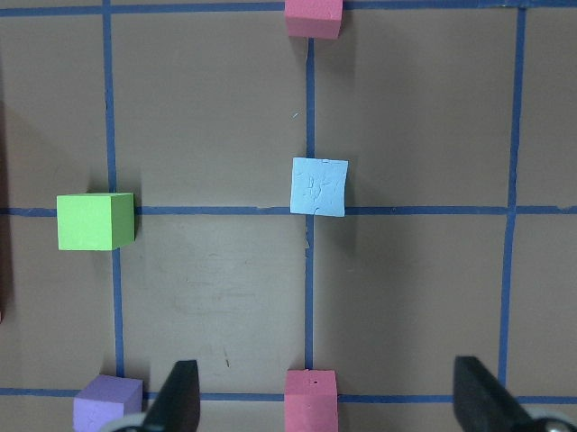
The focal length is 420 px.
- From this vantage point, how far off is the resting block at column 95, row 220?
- approx. 44.9 cm
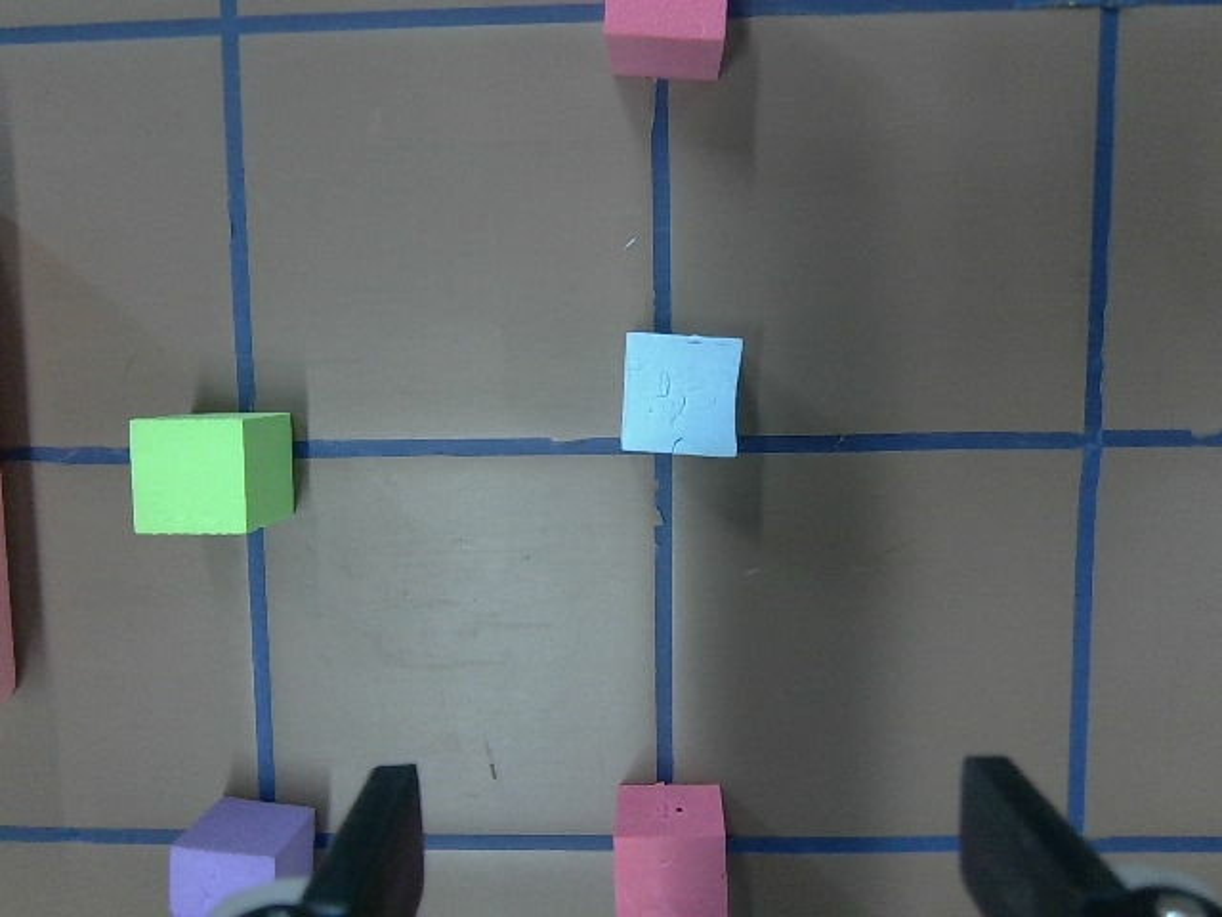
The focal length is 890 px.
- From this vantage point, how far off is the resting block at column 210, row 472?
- approx. 45.2 cm
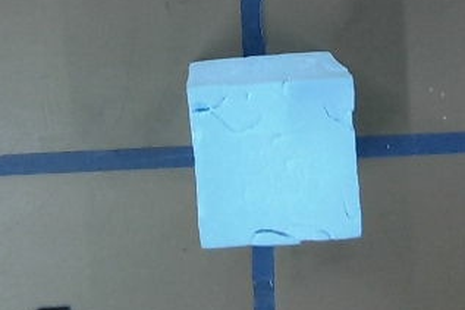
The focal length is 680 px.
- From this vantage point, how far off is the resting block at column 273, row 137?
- approx. 24.4 cm
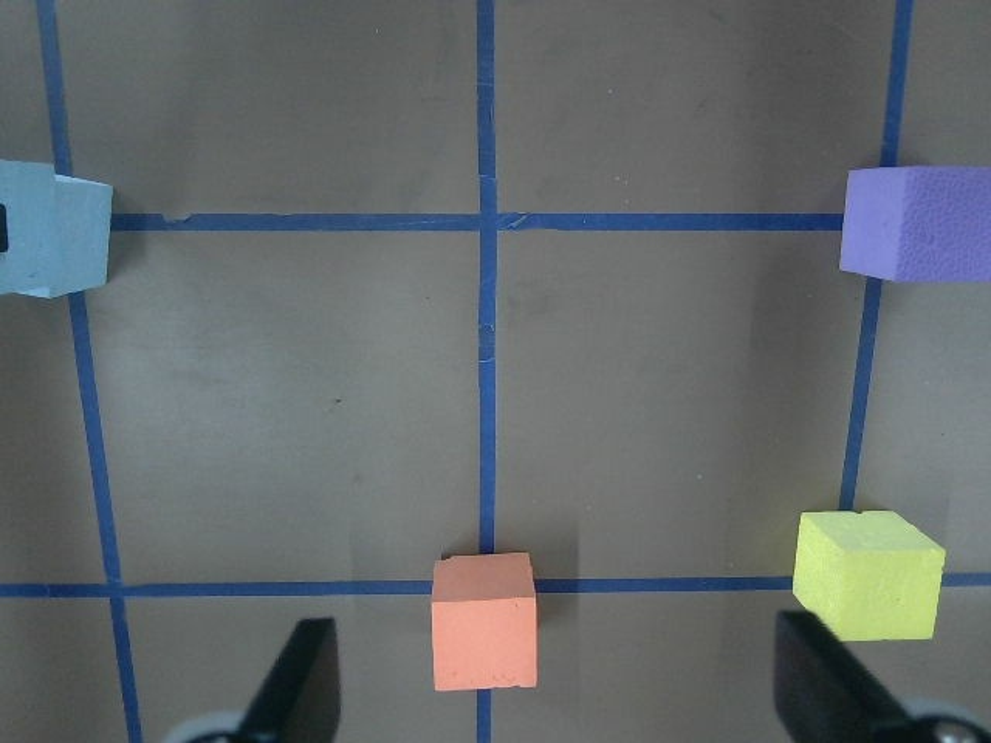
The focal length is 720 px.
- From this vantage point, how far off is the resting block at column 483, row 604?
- approx. 41.7 cm
